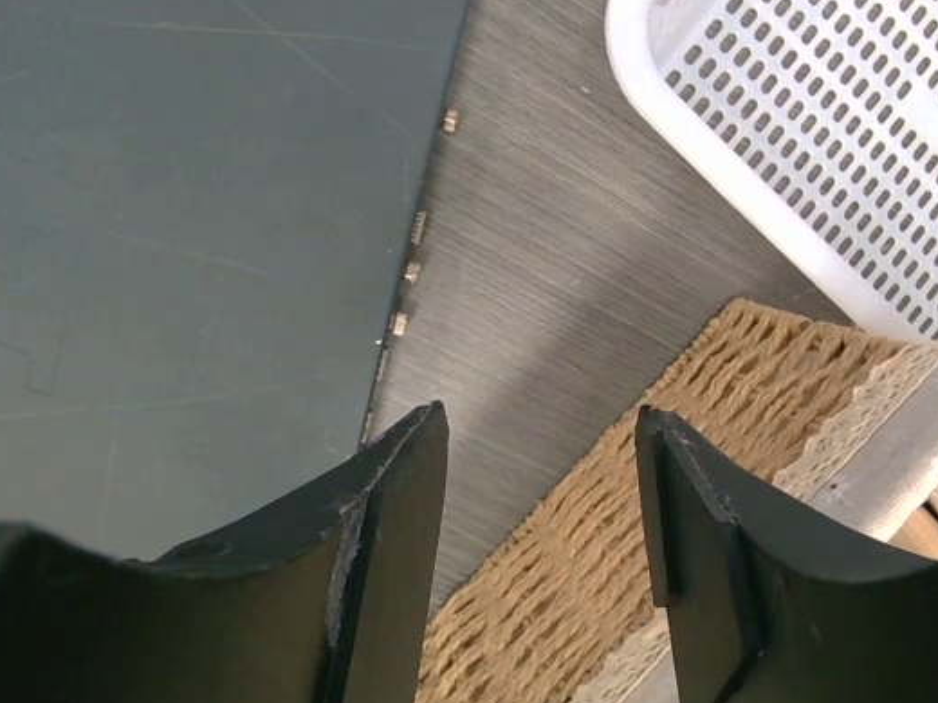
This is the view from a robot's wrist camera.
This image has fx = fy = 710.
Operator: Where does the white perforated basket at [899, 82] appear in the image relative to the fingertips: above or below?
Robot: above
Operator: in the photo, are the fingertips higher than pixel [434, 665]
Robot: yes
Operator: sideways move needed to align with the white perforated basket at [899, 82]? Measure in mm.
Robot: right 176
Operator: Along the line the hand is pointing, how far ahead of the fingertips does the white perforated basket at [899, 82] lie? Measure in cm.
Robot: 24.9
